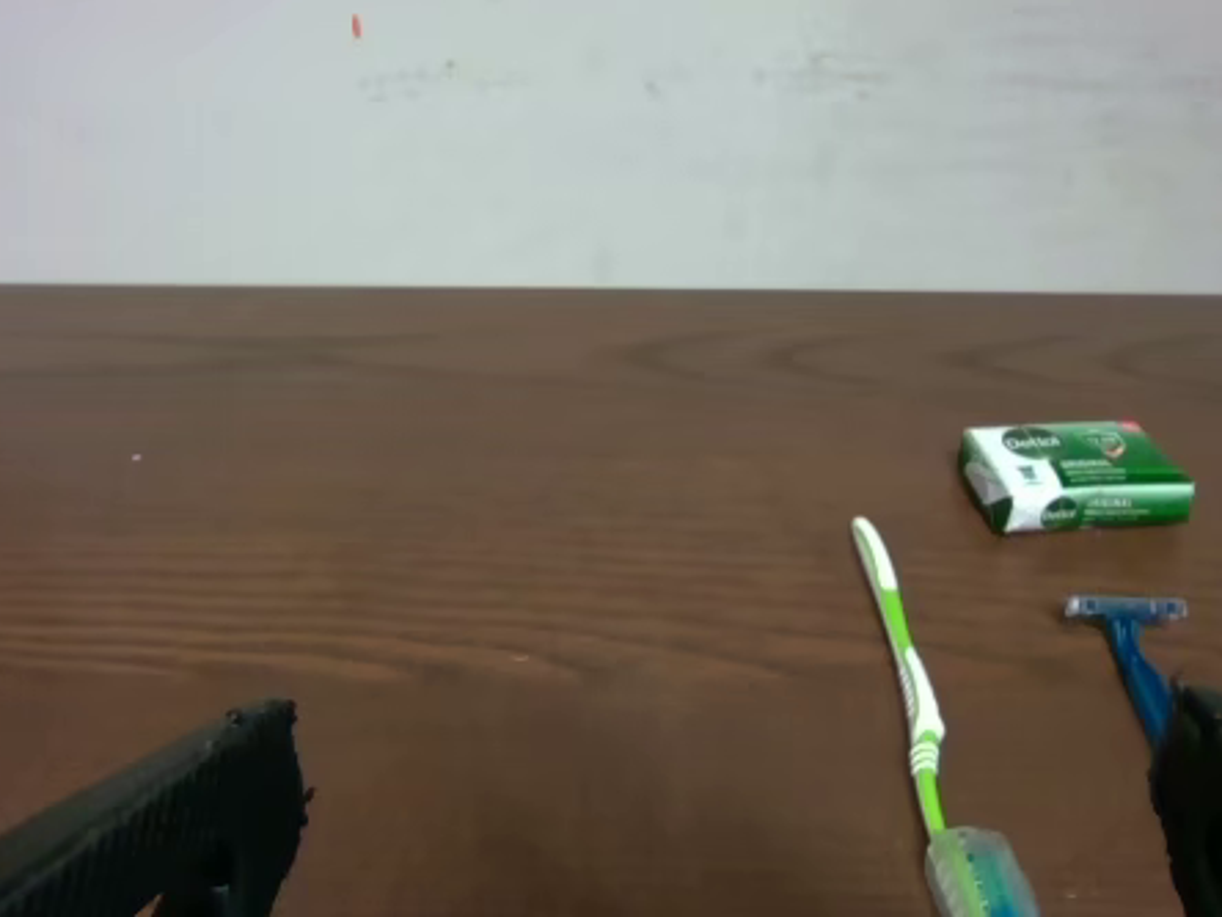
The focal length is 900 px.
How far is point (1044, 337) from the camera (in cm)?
56.3
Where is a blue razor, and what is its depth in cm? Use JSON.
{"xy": [1124, 615], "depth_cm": 33.9}
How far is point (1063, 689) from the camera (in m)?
0.32
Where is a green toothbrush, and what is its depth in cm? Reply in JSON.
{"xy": [964, 863], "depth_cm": 24.7}
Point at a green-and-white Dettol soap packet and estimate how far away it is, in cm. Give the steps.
Position in the image: (1080, 475)
Edge pixels: (968, 481), (1179, 470)
Span in the image = sqrt((1179 - 968)^2 + (481 - 470)^2) = 211 px
Real span ≈ 9.2 cm
Distance = focal length * real span / span in the image = 900 * 9.2 / 211 = 39.2 cm
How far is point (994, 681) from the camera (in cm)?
32.0
